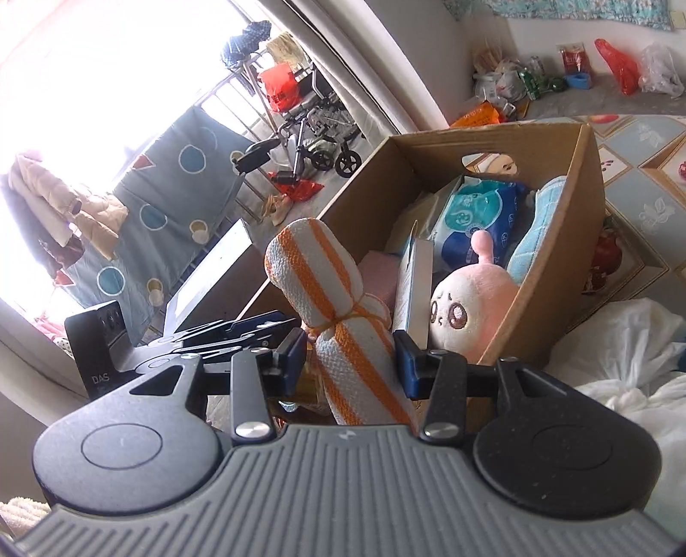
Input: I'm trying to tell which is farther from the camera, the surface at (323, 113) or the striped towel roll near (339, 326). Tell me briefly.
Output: That's the surface at (323, 113).
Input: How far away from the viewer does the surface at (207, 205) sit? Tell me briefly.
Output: Maybe 7 feet.
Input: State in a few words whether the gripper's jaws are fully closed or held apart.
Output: Held apart, partly open
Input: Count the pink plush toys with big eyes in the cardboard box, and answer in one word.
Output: One
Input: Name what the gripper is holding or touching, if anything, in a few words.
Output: An orange-and-white striped cloth bundle
